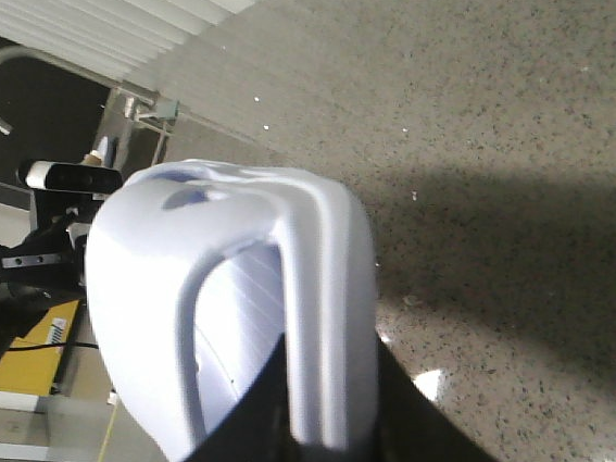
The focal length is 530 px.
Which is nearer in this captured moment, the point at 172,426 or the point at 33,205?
the point at 172,426

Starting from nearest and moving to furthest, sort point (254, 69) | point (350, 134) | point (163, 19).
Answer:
point (350, 134) → point (254, 69) → point (163, 19)

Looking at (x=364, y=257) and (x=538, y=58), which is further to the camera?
(x=538, y=58)

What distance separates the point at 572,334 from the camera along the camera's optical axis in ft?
0.938

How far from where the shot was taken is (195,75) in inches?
44.45

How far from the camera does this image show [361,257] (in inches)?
3.61

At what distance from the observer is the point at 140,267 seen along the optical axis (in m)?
0.141

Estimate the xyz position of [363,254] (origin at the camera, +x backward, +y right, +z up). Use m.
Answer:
(-0.092, 0.010, -0.004)

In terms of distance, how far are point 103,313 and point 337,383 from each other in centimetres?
11.1

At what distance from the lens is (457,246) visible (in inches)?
14.73

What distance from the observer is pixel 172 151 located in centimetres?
112.7

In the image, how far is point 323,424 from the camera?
0.080 meters

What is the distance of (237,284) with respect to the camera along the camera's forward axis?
176 millimetres

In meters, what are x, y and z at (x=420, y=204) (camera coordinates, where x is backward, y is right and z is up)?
(-0.420, 0.089, 0.021)

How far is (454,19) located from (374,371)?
1.415 feet

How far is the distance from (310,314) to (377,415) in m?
0.018

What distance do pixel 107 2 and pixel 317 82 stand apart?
29.14 inches

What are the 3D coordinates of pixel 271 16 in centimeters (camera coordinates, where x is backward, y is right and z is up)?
(-84.2, -5.8, 33.6)

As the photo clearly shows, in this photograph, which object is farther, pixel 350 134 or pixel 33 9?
pixel 33 9

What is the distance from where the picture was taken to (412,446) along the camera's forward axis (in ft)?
0.232

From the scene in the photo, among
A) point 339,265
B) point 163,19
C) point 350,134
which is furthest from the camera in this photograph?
point 163,19

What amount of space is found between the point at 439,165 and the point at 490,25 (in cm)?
11.5

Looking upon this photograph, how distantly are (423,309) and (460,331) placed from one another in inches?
1.55
